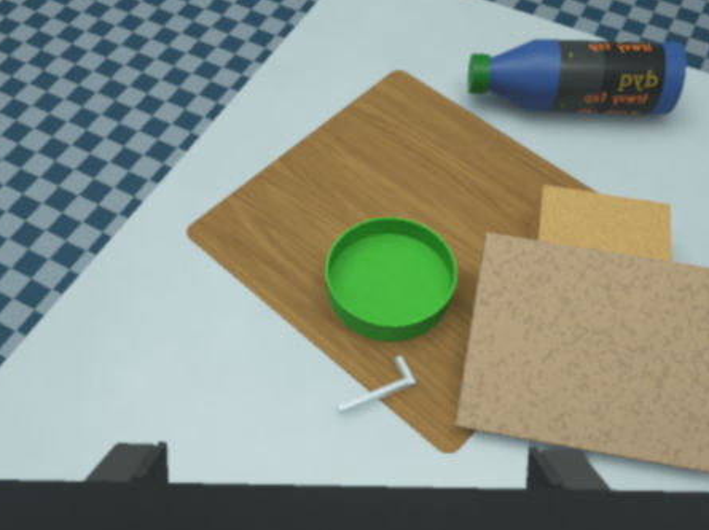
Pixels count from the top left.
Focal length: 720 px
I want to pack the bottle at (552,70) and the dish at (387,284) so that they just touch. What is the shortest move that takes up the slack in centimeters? 14 centimeters
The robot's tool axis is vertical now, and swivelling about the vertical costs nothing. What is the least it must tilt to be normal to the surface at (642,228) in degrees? 0°
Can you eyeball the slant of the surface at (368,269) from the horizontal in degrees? 0°
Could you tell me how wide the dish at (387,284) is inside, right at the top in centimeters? 8 centimeters
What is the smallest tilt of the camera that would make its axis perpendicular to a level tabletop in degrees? 35°
